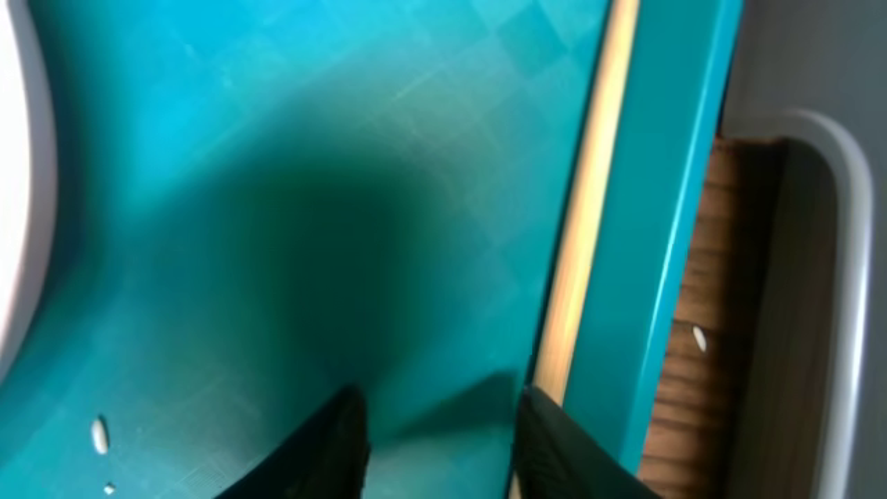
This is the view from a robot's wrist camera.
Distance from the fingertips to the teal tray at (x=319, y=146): 61 millimeters.
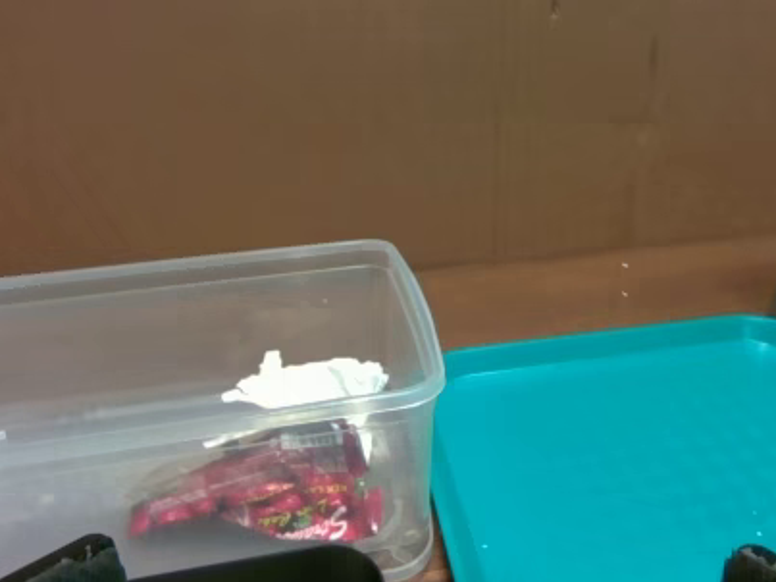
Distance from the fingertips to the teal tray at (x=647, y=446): 313 millimeters.
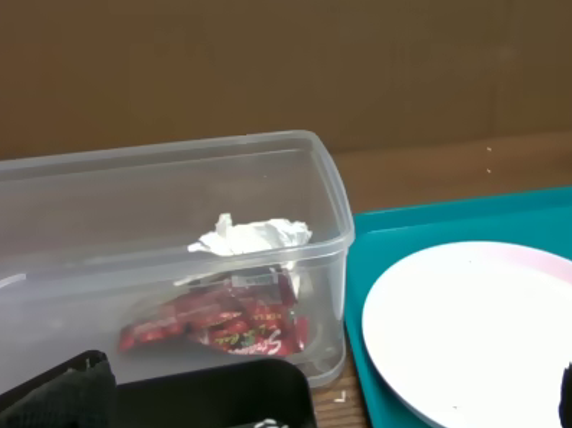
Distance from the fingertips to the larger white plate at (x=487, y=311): 268 millimeters.
